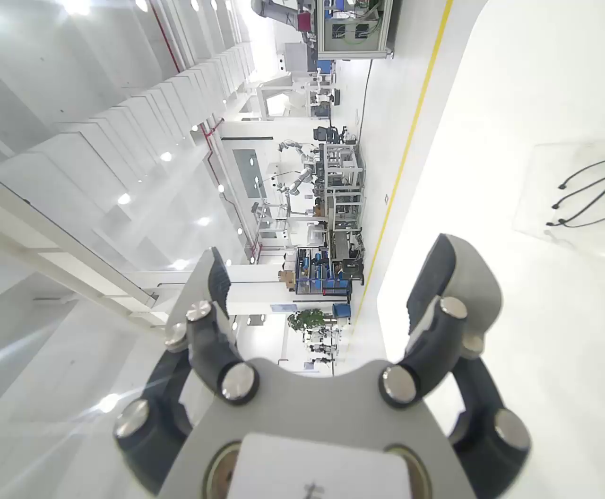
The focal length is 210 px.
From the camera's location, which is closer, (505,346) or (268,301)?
(505,346)

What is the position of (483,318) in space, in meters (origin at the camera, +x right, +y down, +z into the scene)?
(0.069, 0.036, 0.089)

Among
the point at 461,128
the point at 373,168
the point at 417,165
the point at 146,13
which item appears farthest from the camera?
the point at 146,13

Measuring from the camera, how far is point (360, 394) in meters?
0.065

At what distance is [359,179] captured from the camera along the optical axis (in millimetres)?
4284

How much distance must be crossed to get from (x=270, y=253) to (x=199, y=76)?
5.445 metres

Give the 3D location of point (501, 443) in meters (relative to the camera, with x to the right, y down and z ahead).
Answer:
(0.056, 0.065, 0.065)

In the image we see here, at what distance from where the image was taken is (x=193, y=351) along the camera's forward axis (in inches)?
3.05

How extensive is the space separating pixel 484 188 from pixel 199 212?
6971mm

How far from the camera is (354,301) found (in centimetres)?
528.8

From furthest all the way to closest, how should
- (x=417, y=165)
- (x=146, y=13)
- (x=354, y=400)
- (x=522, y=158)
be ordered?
1. (x=146, y=13)
2. (x=417, y=165)
3. (x=522, y=158)
4. (x=354, y=400)

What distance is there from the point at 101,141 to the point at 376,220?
441.3cm

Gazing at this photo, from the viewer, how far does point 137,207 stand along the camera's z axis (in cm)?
436.6

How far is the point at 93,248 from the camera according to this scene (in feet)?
11.608

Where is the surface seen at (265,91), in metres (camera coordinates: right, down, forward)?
(-1.695, -4.372, 6.490)

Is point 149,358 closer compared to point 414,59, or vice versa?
point 414,59

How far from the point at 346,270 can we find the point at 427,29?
3.723 m

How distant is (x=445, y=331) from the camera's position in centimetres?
7.9

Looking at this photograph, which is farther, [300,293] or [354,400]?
[300,293]

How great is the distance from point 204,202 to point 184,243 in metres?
1.316

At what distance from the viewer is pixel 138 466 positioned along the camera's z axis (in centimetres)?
6.1

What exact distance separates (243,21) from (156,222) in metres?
6.614

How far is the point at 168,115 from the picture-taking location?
4.288 metres
